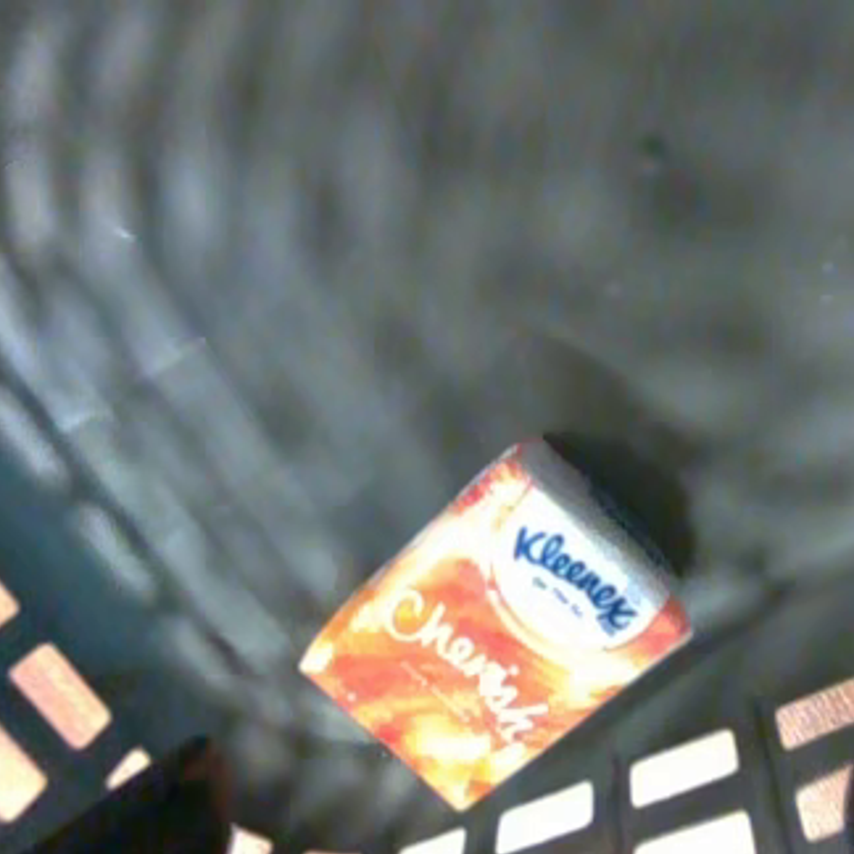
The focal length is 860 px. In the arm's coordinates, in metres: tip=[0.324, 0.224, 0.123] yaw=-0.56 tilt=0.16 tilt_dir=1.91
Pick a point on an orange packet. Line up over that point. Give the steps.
Orange packet: at (517, 618)
Where the gripper would land: (594, 492)
Error right in the image ≈ -0.014 m
Error up in the image ≈ -0.024 m
Image right, in the arm's axes = (cos(yaw), sin(yaw)) = (cos(-0.56), sin(-0.56)) = (0.847, -0.531)
Image up, in the arm's axes = (-sin(yaw), cos(yaw)) = (0.531, 0.847)
Move = error right · image right + error up · image up = -0.014 · (0.847, -0.531) + (-0.024) · (0.531, 0.847) = (-0.025, -0.013) m
New position = tip + move = (0.324, 0.224) + (-0.025, -0.013) = (0.299, 0.211) m
Distance to move = √((-0.025)² + (-0.013)²) = 0.028 m
Lined up before moving (within 0.02 m)? 0.028 ≥ 0.02, so no
